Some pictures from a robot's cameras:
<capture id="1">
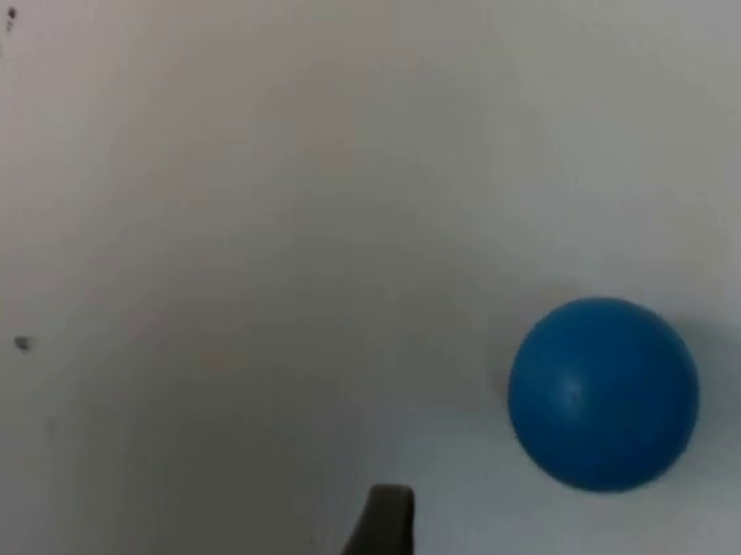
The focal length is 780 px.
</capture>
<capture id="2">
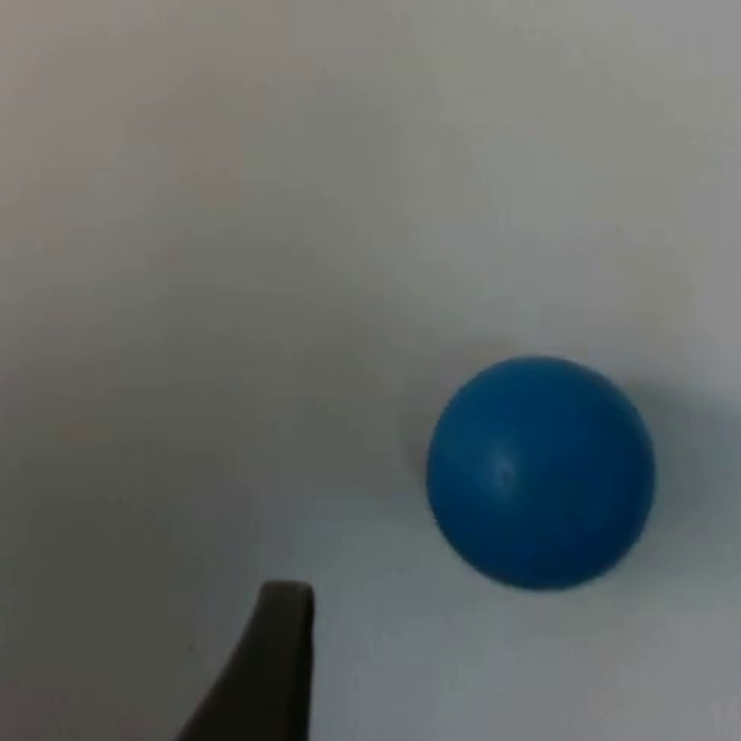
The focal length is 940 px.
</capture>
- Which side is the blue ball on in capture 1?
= right
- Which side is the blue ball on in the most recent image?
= right
